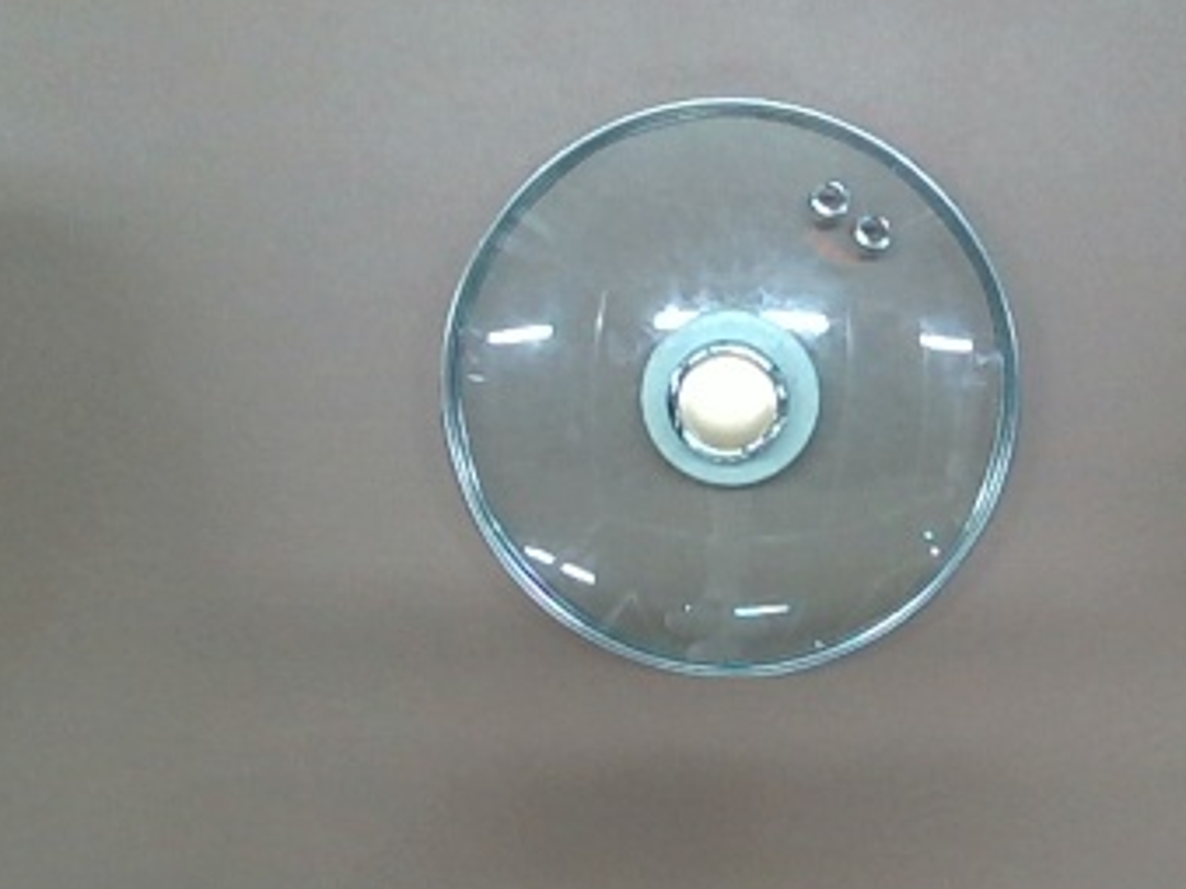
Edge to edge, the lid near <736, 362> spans 24 cm.
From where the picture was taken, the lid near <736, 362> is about 51 cm away.
